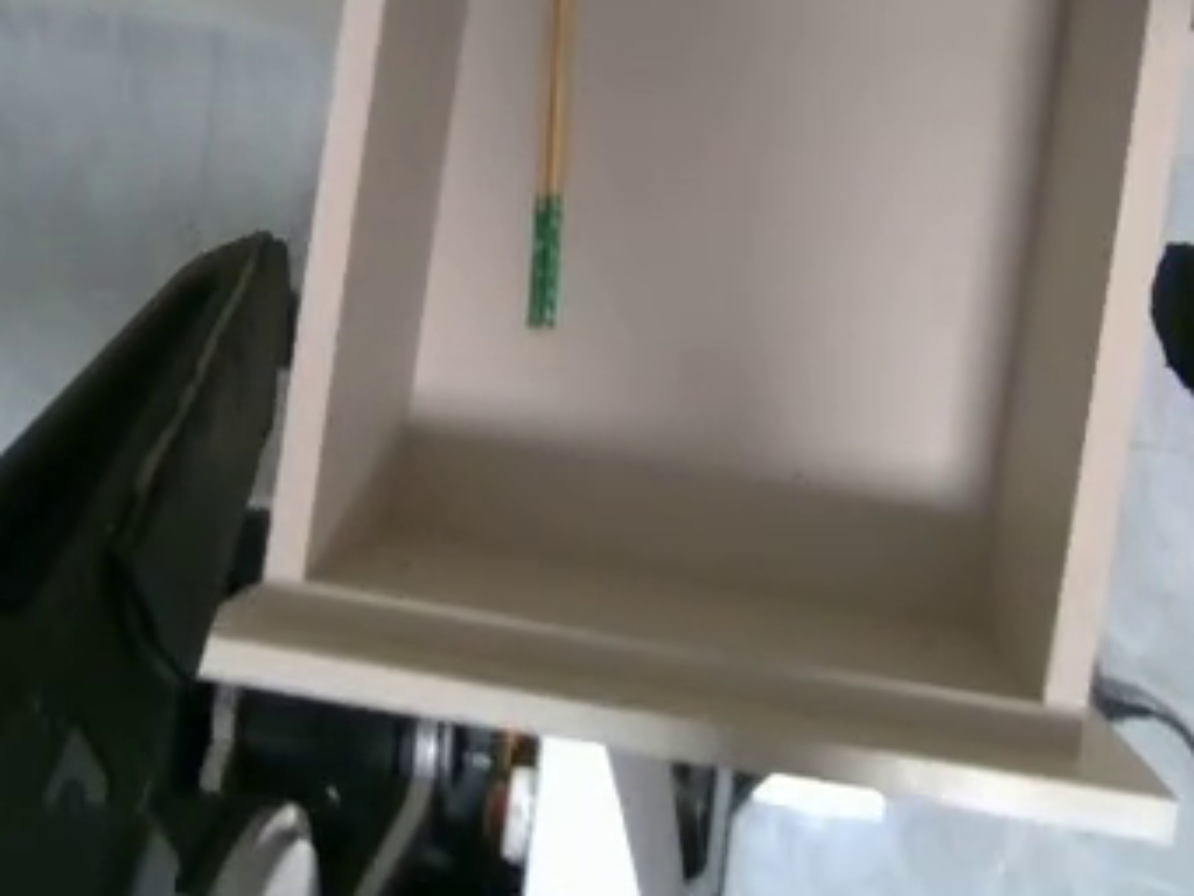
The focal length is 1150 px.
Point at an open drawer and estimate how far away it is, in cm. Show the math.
Position in the image: (688, 621)
Endpoints: (308, 249), (1133, 386)
Apparent span = √((1133 − 308)² + (386 − 249)²) = 836 px
Physical span ≈ 35.1 cm
Distance from the camera = focal length × physical span / apparent span = 1150 × 35.1 / 836 = 48.3 cm
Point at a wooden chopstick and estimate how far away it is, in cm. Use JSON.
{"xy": [551, 117], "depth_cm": 61.4}
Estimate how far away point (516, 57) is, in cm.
61.2
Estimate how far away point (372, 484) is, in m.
0.593
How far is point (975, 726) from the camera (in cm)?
46.4
